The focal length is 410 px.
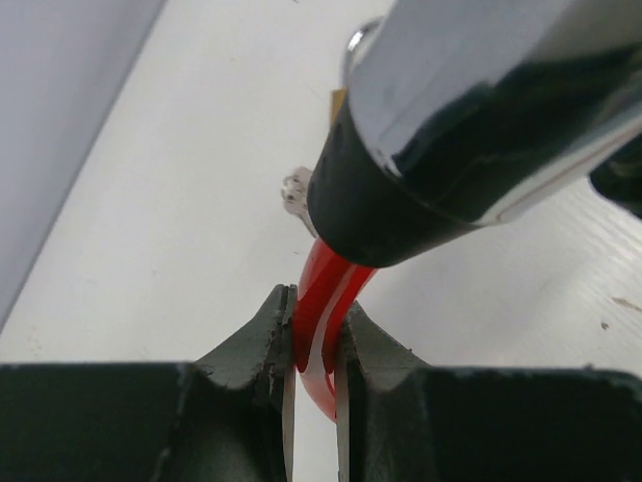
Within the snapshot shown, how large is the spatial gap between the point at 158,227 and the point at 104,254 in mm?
96

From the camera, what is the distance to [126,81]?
0.441 m

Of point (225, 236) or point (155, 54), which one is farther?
point (155, 54)

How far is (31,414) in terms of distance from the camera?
3.2 cm

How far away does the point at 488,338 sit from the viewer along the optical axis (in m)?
0.258

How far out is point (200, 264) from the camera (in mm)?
381

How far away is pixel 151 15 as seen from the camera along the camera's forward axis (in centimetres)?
42.7

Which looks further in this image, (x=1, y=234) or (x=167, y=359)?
(x=1, y=234)

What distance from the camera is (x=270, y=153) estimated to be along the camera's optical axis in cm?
34.3

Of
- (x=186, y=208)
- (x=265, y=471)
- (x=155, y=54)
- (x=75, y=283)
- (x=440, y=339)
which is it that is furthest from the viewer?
(x=75, y=283)

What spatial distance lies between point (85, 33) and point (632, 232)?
496 millimetres

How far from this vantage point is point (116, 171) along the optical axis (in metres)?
0.447

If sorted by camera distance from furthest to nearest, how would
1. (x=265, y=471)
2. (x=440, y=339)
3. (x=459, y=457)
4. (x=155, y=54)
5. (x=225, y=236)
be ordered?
(x=155, y=54) > (x=225, y=236) > (x=440, y=339) > (x=265, y=471) > (x=459, y=457)

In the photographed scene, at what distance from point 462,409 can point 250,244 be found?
329 mm

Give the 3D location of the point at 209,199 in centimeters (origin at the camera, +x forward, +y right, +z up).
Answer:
(37.7, -10.3, 3.9)

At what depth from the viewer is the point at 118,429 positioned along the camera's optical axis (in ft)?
0.101

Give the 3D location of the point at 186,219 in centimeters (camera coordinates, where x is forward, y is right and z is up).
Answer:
(39.1, -12.9, 2.1)

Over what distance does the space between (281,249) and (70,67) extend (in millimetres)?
310

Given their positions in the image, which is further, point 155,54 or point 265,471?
point 155,54

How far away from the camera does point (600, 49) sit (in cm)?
3.8

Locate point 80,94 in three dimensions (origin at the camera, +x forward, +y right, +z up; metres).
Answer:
(0.447, -0.267, 0.163)

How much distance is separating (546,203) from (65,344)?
0.538 meters

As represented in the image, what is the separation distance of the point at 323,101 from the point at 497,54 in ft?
0.961
